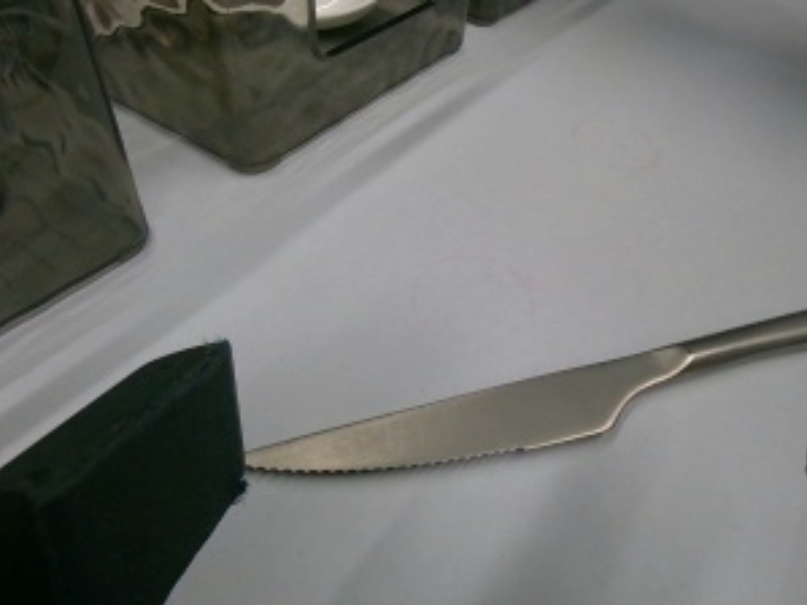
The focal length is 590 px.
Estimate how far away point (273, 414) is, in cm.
15.4
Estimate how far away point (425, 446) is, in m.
0.154
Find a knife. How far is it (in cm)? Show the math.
Pixel: (557, 409)
Edges: (581, 368), (597, 434)
Size in pixels = sqrt((597 - 581)**2 + (434 - 368)**2) = 68 px
Actual size ~ 2.1 cm
Depth = focal length * actual size / size in pixels = 590 * 2.1 / 68 = 18.2 cm
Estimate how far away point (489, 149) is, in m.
0.244
